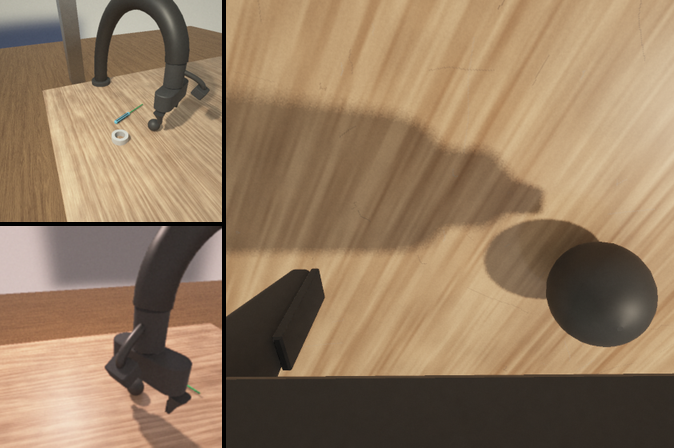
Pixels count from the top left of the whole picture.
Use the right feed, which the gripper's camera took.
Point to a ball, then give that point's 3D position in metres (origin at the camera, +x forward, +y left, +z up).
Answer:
(601,293), at (0.123, -0.051, -0.024)

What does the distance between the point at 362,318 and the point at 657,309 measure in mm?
139

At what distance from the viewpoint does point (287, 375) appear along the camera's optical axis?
0.191 metres

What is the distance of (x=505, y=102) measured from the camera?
13.0 centimetres

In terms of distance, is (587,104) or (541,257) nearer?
(587,104)

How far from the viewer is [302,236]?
154 mm

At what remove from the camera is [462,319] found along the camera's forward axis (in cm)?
17.4

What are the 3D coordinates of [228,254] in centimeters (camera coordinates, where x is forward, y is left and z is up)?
(15.8, 9.6, -1.3)

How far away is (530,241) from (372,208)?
6.7cm

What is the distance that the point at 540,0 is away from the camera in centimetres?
11.6

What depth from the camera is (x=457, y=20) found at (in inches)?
4.67

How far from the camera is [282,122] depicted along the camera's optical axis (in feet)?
0.438

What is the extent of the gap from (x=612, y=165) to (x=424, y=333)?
0.112m

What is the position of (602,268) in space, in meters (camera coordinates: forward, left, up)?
(0.126, -0.053, -0.015)

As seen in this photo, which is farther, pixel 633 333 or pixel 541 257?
pixel 541 257

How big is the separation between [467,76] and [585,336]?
3.96 inches

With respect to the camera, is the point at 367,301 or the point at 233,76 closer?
the point at 233,76

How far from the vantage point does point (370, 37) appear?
12.1 centimetres
